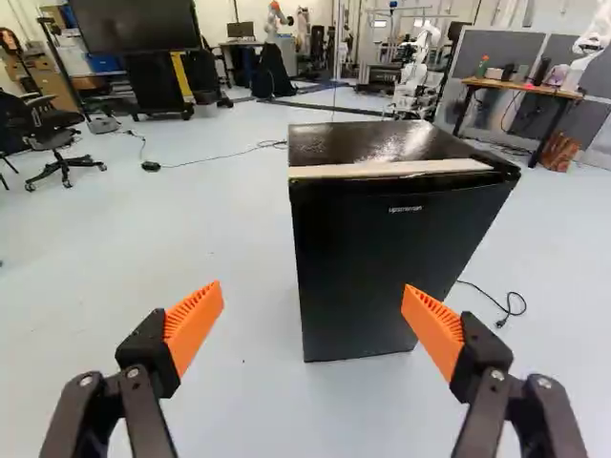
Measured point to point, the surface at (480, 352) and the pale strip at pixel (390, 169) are 42.2 centimetres apart.
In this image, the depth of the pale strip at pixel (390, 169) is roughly 47.0 centimetres.
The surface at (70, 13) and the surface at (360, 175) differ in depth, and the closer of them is the surface at (360, 175).
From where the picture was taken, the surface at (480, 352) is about 10.6 centimetres away.
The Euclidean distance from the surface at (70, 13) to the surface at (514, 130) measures 563.9 centimetres.
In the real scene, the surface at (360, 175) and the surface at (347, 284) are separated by 29.6 centimetres, point to point.
